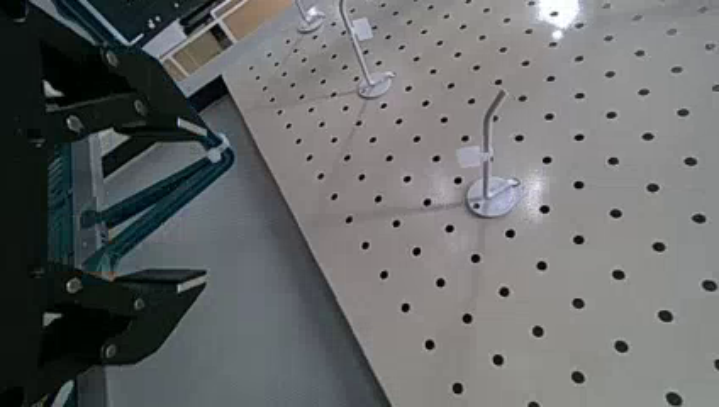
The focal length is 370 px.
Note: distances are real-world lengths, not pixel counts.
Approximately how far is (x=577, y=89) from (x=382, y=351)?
0.814 ft

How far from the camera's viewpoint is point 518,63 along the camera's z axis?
319 mm

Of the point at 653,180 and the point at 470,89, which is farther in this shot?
the point at 470,89

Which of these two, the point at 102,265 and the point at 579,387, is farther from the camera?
the point at 102,265

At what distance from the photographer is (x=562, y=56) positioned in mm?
306

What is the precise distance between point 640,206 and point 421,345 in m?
0.163

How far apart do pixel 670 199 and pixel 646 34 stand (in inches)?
5.94

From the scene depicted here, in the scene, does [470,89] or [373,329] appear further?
[470,89]

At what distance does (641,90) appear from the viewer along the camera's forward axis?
10.49 inches

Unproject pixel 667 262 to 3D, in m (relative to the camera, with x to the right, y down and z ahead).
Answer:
(0.176, 0.032, 0.209)

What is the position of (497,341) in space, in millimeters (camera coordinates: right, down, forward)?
(82, 82, 219)

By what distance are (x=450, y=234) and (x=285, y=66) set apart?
304 mm

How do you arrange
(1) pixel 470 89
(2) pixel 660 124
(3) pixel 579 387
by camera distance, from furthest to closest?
(1) pixel 470 89, (2) pixel 660 124, (3) pixel 579 387

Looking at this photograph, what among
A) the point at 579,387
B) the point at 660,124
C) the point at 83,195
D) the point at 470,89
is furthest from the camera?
the point at 470,89

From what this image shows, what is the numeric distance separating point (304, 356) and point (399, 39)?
12.88 inches

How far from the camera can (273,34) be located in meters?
0.494

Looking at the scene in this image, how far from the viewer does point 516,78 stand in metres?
0.311

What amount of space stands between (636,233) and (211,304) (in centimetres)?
33.9

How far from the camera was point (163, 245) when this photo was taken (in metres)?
0.404

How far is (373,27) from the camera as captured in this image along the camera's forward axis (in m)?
0.421

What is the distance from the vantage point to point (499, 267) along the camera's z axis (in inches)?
9.44

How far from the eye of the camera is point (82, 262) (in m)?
0.244

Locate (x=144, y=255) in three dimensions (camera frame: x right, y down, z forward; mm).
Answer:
(-241, 55, 406)
